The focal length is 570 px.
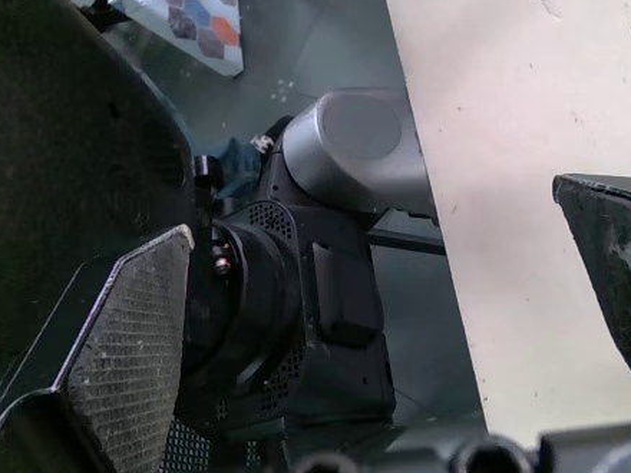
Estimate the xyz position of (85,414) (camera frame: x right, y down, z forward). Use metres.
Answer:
(-0.026, 0.020, 0.066)

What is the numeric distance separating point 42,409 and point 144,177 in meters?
0.140

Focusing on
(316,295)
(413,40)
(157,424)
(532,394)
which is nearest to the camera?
(157,424)

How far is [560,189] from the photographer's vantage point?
103 mm

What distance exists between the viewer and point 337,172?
389mm

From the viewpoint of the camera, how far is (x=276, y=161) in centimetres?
41.3

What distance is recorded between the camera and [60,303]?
0.074m

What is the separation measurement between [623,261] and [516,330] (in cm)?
10.2

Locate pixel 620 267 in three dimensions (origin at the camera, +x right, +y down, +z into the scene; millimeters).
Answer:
(45, 5, 82)

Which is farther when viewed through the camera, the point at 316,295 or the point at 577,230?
the point at 316,295

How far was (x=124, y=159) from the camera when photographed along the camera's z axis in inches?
7.32

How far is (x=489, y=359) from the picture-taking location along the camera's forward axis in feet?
0.601

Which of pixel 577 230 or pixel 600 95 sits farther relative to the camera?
pixel 600 95

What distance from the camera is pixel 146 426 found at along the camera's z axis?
8.0cm

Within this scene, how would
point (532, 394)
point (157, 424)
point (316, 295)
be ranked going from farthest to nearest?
point (316, 295) > point (532, 394) > point (157, 424)

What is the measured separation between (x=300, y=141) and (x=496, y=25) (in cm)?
19.8

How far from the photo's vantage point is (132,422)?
0.076m

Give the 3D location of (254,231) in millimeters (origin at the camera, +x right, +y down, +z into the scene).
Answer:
(-34, -3, 319)

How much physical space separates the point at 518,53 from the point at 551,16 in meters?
0.017

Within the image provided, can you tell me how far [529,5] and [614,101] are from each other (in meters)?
0.057

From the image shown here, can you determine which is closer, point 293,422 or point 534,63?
point 534,63

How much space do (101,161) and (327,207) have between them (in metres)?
0.238

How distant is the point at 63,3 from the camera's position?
17.5 cm
